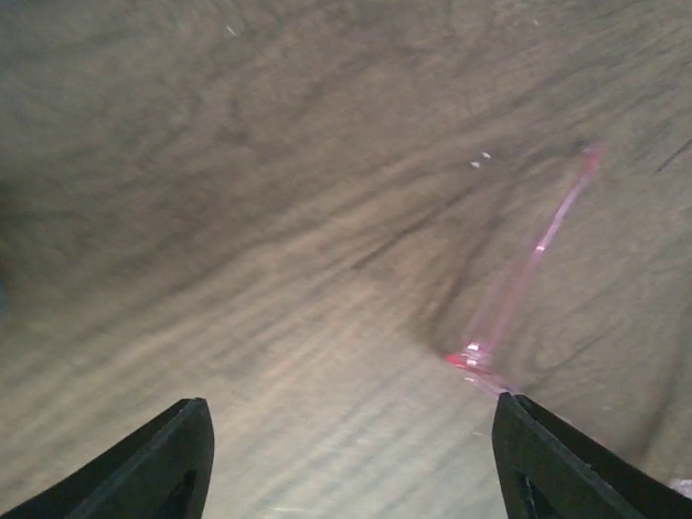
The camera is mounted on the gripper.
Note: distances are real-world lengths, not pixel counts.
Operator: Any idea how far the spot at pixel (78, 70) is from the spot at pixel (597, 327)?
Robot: distance from the spot at pixel (78, 70) to the spot at pixel (597, 327) is roughly 27.4 cm
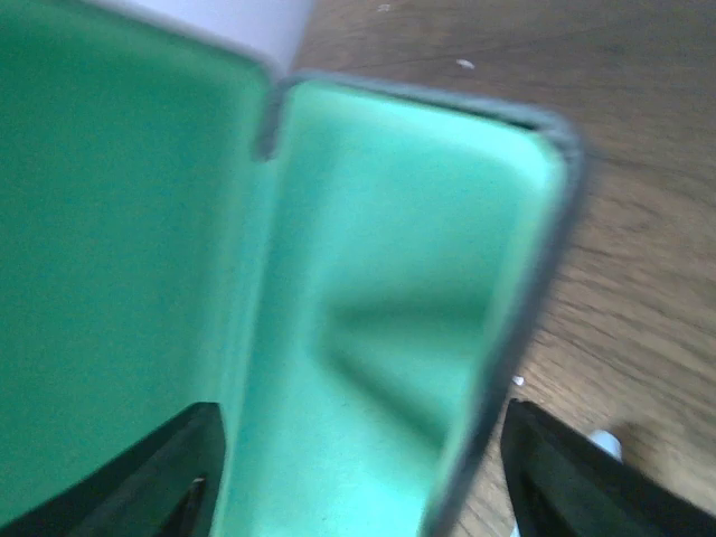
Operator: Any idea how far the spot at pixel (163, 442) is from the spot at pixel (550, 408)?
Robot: distance from the spot at pixel (163, 442) to the spot at pixel (550, 408) is roughly 21.2 cm
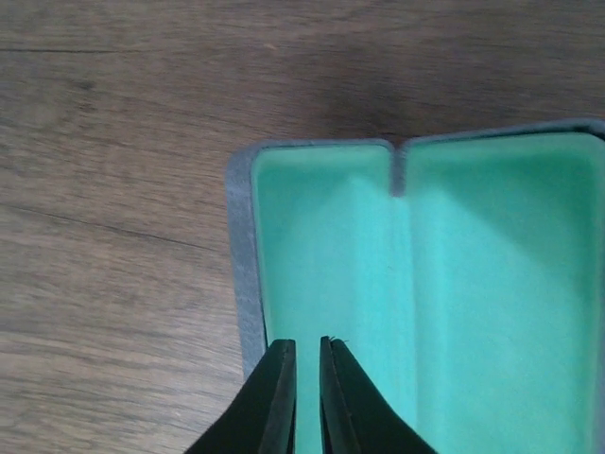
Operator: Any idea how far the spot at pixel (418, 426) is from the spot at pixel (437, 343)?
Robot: distance from the spot at pixel (418, 426) to the spot at pixel (437, 343) is roughly 4.1 cm
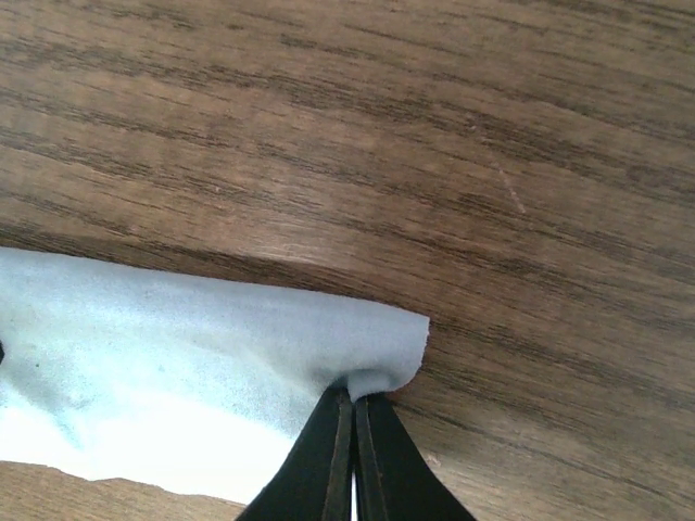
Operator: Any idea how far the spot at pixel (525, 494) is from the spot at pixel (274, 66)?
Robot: distance from the spot at pixel (525, 494) to the spot at pixel (274, 66) is roughly 10.6 cm
